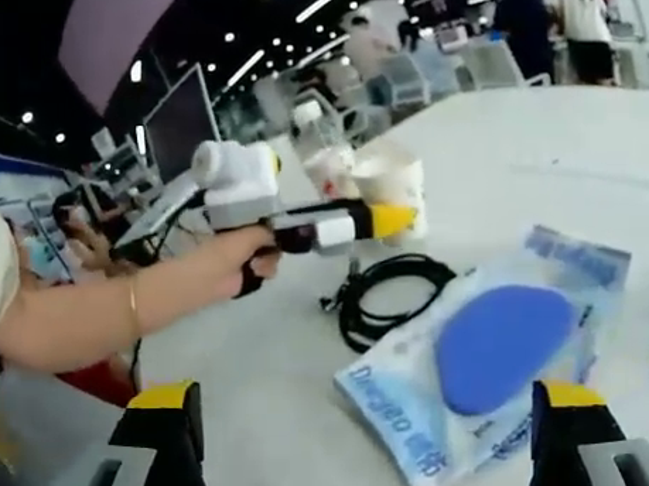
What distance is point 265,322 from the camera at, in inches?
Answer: Around 12.6 inches
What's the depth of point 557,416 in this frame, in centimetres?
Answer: Around 5.4 centimetres
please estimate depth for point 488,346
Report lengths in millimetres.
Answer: Around 160 millimetres
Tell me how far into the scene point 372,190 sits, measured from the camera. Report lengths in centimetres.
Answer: Around 26.6 centimetres
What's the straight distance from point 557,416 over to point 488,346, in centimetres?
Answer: Around 11.4 centimetres
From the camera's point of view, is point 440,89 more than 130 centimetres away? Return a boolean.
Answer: True
